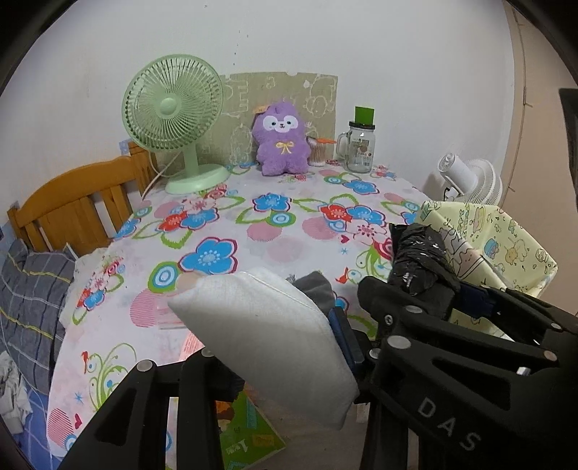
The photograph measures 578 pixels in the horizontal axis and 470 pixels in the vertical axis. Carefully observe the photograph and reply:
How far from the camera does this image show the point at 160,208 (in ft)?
1.367

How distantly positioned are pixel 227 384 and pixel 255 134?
0.584 metres

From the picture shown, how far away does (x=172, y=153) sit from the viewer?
1.826ft

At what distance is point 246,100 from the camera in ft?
1.695

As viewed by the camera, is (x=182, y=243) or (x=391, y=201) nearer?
(x=182, y=243)

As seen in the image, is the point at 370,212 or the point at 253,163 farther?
the point at 253,163

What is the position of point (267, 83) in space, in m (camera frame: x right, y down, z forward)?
(-0.067, -0.479, 0.496)

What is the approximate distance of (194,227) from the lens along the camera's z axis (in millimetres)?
351

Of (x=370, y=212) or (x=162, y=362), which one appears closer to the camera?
(x=162, y=362)

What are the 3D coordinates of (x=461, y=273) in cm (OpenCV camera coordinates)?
(15.3, 1.9, 15.8)

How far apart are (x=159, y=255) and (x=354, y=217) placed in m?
0.328

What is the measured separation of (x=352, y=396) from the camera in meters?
0.065

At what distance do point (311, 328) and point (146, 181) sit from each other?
68.8cm

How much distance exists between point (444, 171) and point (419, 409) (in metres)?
0.850

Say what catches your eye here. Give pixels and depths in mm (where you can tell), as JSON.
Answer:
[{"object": "purple plush toy", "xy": [282, 141], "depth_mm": 501}, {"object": "flowered tablecloth", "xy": [282, 224], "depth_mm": 355}, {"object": "white folded cloth", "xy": [267, 333], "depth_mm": 75}, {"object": "bag", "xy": [419, 257], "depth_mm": 110}, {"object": "green fan", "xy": [173, 119], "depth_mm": 328}, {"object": "box", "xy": [506, 250]}]

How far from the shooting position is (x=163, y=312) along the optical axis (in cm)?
21.7

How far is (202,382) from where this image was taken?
0.059 meters

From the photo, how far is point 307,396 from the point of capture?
0.068 m
